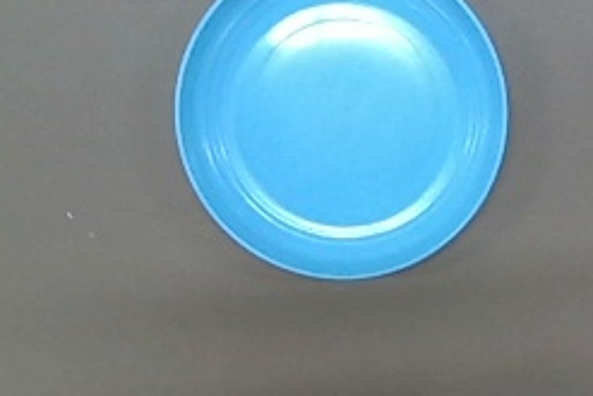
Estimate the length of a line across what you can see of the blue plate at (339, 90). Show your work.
Real span ≈ 19.8 cm
Edge pixels: (176, 112), (505, 112)
Span in the image = 505 − 176 = 329 px
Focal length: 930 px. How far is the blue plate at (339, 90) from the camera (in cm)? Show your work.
Depth = focal length × real span / span in the image = 930 × 19.8 / 329 = 56.0 cm
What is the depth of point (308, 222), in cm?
58.0
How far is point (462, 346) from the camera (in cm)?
60.5
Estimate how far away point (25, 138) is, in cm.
57.6
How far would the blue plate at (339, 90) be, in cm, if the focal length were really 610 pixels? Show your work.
Depth = focal length × real span / span in the image = 610 × 19.8 / 329 = 36.7 cm
